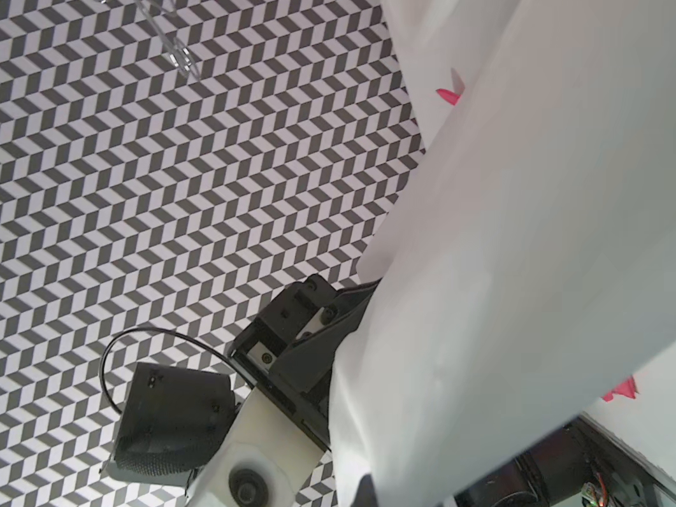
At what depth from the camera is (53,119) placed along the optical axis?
63.5 cm

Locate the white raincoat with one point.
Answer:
(619,175)

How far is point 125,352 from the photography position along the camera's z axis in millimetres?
714

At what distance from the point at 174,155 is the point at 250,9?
0.240m

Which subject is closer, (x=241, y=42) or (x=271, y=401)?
(x=271, y=401)

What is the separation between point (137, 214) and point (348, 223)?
0.340m

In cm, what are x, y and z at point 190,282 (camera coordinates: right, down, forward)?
(-24.1, 4.3, 71.0)

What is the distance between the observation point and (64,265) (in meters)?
0.673

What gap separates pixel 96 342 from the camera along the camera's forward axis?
0.700m

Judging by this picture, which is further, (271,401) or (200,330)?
(200,330)

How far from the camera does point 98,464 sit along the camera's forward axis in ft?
2.404

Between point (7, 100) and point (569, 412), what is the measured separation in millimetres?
785

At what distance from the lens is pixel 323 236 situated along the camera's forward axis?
73.3cm

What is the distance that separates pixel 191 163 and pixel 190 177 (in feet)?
0.068

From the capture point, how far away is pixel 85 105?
637 mm

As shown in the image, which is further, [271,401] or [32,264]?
[32,264]

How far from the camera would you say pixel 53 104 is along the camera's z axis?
2.069 feet

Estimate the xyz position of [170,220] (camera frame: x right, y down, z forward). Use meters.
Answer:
(-0.266, -0.051, 0.687)
